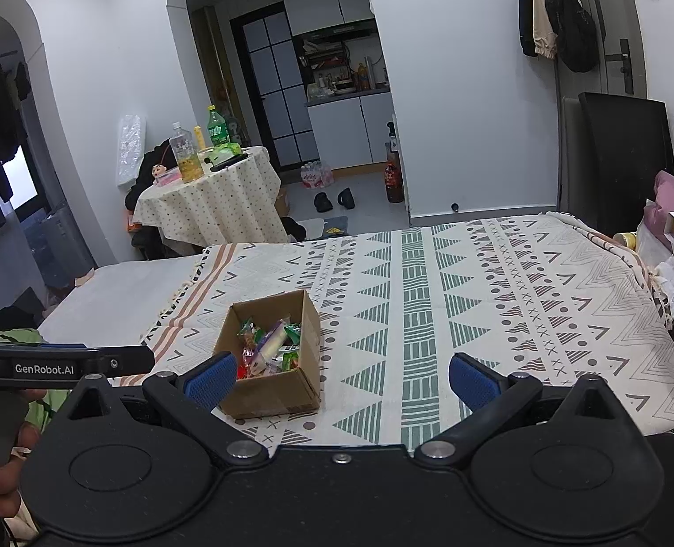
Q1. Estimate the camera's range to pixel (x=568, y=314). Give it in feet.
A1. 1.6

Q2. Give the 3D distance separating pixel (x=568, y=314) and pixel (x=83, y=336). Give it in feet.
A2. 4.2

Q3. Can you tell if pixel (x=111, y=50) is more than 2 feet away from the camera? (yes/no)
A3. Yes.

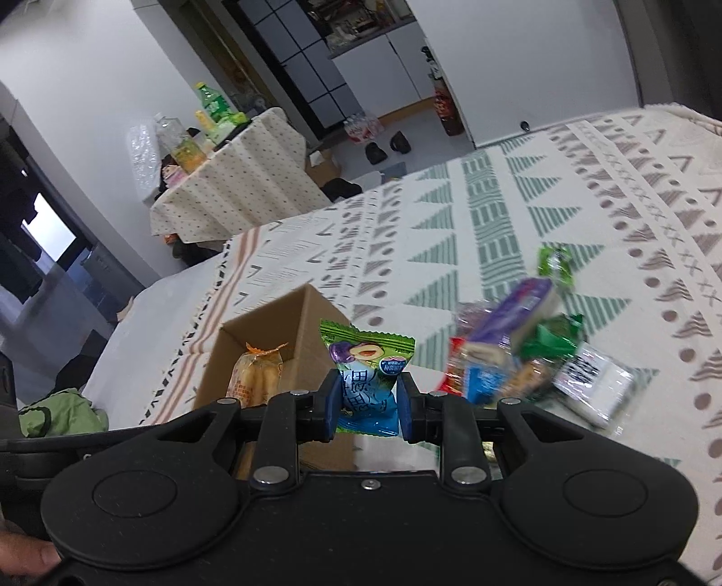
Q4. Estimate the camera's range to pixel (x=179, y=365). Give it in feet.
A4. 2.0

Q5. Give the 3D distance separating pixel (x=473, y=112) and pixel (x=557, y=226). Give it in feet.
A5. 4.1

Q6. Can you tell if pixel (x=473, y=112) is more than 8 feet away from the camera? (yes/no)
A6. No.

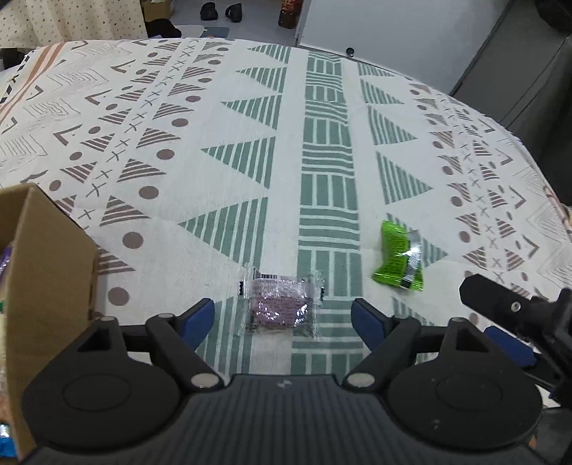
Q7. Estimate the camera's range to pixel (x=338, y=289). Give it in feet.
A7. 0.7

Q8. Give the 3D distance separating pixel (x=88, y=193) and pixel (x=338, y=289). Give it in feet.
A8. 0.8

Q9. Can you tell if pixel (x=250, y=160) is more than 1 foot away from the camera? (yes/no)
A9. No.

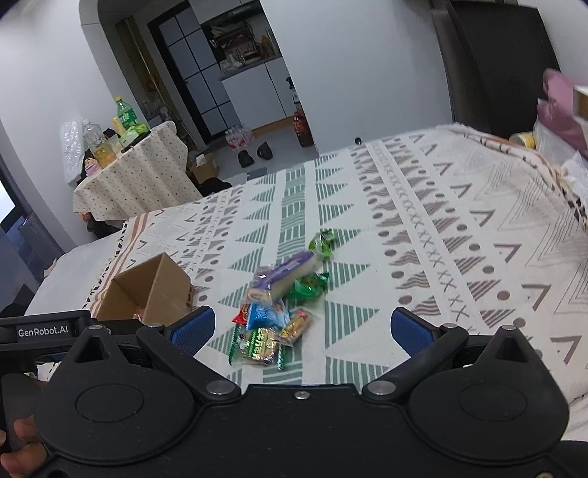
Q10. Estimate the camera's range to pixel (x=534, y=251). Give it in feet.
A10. 0.9

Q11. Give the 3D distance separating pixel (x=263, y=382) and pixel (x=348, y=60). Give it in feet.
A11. 5.1

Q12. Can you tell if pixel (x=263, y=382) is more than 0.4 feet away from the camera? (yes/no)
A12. Yes.

